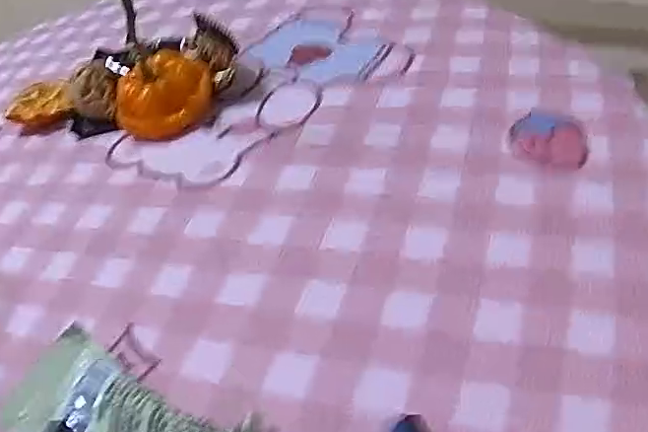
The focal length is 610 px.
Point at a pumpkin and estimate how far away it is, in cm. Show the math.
Pixel: (168, 95)
Edge pixels: (116, 94), (213, 94)
Span in the image = 213 - 116 = 97 px
Physical span ≈ 4.0 cm
Distance from the camera = focal length × physical span / span in the image = 610 × 4.0 / 97 = 25.2 cm
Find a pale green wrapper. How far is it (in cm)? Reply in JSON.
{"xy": [75, 384], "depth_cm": 16.6}
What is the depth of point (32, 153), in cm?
27.7
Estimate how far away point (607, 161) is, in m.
0.17
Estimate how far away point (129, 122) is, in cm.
24.6
